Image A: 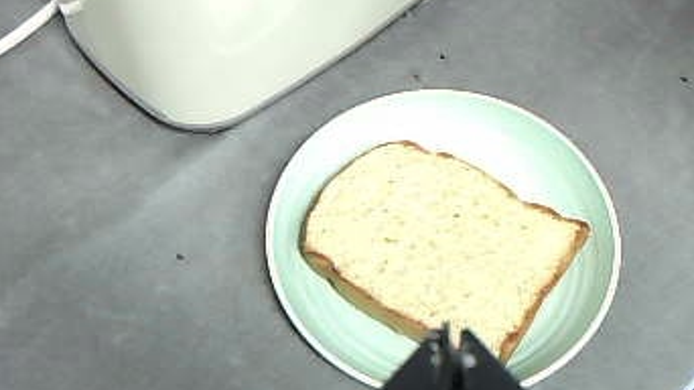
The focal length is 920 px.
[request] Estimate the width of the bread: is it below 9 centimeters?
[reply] Nope
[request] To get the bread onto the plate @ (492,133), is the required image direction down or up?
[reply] up
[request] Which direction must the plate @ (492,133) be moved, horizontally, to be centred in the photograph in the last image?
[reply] left
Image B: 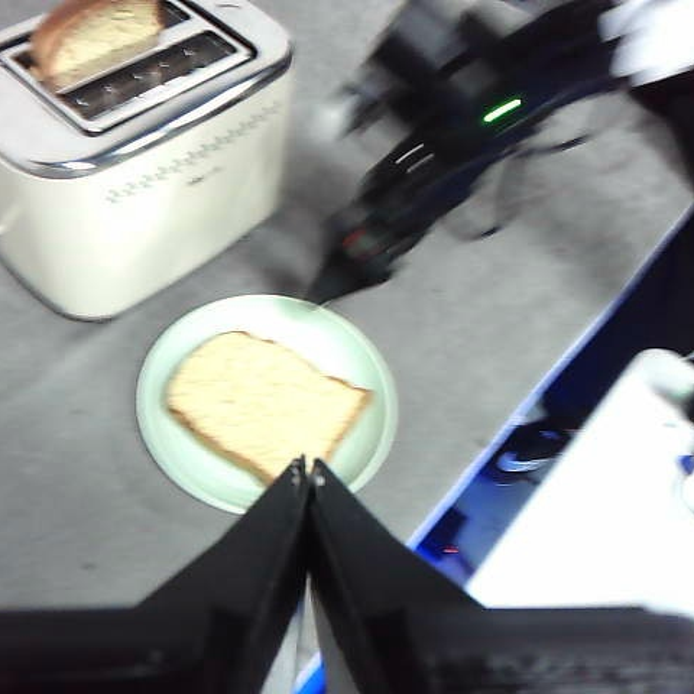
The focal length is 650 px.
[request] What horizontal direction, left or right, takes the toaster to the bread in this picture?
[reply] right
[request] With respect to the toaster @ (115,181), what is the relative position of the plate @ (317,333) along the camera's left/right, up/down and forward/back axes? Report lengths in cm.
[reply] right 13.8, down 9.9, forward 14.2
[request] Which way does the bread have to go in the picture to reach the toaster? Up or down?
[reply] up
